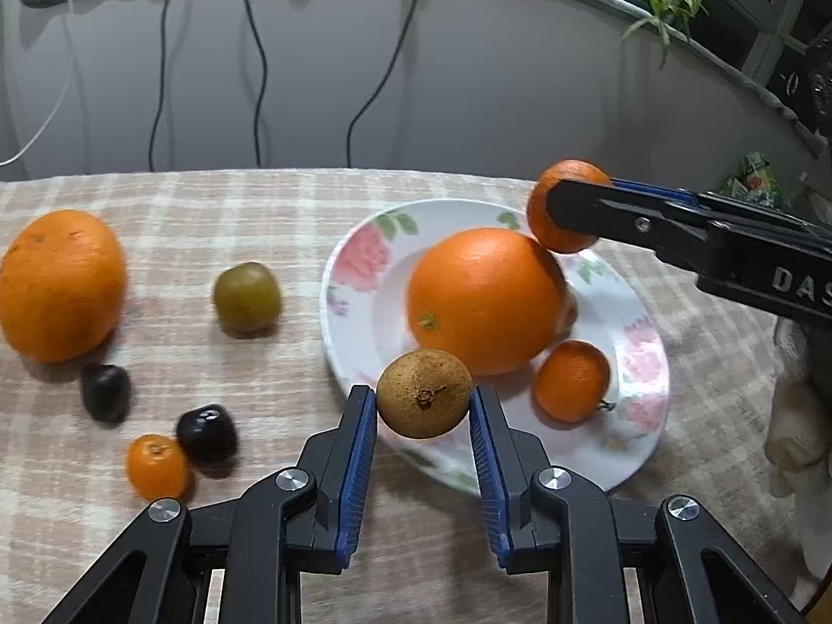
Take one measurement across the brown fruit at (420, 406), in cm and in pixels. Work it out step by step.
Real size ≈ 2.6 cm
Edge pixels: (413, 438), (433, 349)
Size in pixels = √((433 - 413)² + (438 - 349)²) = 91 px
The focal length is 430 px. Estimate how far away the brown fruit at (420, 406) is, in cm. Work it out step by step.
Depth = focal length · real size / size in pixels = 430 · 2.6 / 91 = 12.3 cm
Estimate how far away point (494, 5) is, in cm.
39.2
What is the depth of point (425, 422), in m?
0.113
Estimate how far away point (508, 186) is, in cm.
34.9
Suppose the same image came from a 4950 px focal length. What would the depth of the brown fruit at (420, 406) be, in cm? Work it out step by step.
Depth = focal length · real size / size in pixels = 4950 · 2.6 / 91 = 141.4 cm
